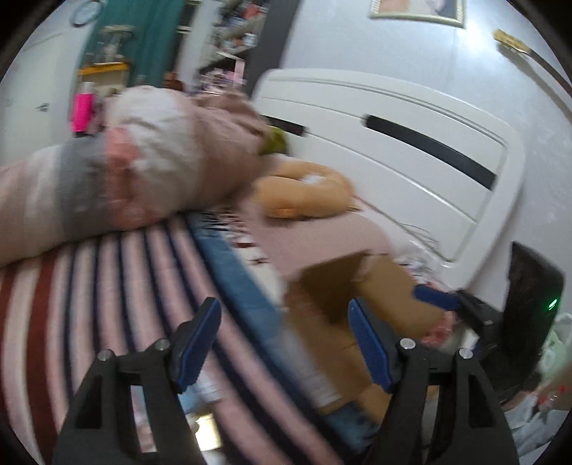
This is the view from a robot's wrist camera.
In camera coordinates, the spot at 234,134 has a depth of 54.6 centimeters.
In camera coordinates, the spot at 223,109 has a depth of 55.9 centimeters.
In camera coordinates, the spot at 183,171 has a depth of 46.2 centimeters.
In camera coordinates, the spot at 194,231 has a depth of 55.6 centimeters.
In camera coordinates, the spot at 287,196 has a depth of 52.5 centimeters.
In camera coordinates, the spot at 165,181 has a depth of 45.1 centimeters.
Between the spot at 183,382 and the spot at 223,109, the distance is 68.9 centimeters.
